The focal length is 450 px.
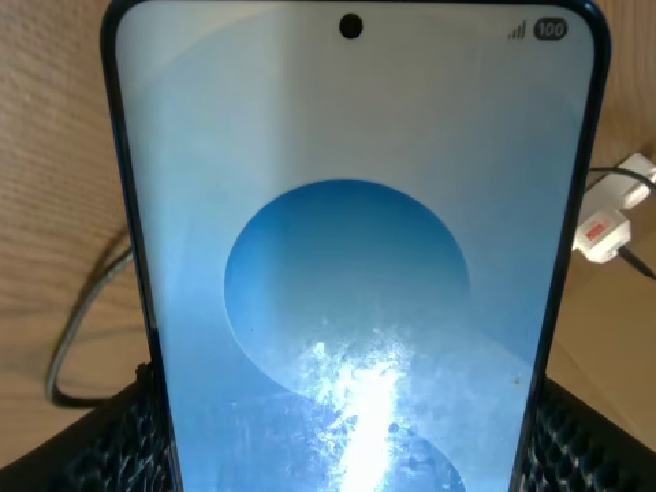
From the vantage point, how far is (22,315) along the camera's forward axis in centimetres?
20.3

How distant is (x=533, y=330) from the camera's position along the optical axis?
3.21 inches

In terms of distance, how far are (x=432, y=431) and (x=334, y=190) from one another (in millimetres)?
53

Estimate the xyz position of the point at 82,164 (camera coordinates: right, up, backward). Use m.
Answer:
(-0.088, 0.029, -0.162)

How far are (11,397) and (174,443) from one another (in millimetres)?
208

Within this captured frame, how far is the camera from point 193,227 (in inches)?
3.13

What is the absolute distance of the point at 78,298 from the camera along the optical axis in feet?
0.696

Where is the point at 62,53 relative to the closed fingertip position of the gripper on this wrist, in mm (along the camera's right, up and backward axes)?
(-82, 90, -38)

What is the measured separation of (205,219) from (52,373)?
0.220 m

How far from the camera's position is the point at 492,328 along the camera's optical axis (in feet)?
0.266

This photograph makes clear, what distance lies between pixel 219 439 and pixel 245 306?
0.104 feet

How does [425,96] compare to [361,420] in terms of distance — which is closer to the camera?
[425,96]

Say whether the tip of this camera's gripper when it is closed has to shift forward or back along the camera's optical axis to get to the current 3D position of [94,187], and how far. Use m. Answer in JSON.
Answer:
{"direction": "forward", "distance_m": 0.077}

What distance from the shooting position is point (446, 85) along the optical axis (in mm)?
67

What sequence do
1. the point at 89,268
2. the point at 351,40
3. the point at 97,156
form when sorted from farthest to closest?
the point at 89,268 > the point at 97,156 > the point at 351,40

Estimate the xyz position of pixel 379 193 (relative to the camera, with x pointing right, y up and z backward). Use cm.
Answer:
(0.9, 0.9, -7.4)

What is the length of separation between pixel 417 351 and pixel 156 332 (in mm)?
50

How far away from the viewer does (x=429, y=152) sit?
71 millimetres

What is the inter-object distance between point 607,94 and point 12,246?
0.361 metres

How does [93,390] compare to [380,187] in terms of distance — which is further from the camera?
[93,390]

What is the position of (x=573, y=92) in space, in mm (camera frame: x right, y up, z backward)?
(38, 24, -67)

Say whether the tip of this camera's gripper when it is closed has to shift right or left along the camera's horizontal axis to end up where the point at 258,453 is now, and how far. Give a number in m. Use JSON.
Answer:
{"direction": "left", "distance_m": 0.018}

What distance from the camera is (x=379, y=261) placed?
0.255ft

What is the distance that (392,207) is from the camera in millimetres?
74

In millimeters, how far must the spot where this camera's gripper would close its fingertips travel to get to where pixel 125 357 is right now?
214

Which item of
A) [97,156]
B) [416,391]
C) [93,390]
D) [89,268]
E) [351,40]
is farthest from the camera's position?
[93,390]

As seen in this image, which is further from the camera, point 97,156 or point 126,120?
point 97,156
